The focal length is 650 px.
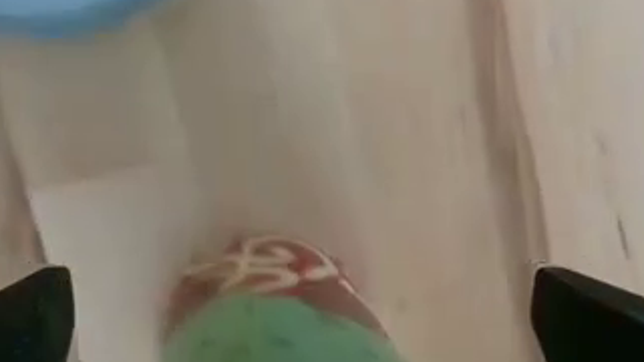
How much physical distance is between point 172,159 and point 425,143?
0.072 metres

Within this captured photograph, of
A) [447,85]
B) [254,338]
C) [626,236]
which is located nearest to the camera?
[254,338]

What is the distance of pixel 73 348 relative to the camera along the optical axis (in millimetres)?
182

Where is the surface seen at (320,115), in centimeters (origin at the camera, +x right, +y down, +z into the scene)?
(-0.1, -1.8, 18.3)

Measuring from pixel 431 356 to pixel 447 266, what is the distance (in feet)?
0.097

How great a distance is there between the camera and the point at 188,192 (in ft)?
0.588

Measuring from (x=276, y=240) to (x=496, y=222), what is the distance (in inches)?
2.62

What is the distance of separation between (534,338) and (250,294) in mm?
108

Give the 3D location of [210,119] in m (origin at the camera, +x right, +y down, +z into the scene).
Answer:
(-0.031, -0.017, 0.176)

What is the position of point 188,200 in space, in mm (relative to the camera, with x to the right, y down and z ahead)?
(-38, 5, 180)

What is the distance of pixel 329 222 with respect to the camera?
19.0cm

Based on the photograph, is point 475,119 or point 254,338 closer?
point 254,338

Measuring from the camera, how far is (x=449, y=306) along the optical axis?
20.4 cm

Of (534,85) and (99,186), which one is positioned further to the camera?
(534,85)

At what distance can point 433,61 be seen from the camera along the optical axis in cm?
18.6

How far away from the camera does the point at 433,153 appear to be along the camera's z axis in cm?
19.2

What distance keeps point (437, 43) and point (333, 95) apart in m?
0.033

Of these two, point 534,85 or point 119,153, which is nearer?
point 119,153

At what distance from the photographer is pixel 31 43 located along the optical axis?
0.531 feet

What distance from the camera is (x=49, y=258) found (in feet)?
0.574

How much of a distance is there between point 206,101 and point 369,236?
0.202 ft

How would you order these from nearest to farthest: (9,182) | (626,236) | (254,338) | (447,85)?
1. (254,338)
2. (9,182)
3. (447,85)
4. (626,236)

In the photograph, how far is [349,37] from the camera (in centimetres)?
17.9
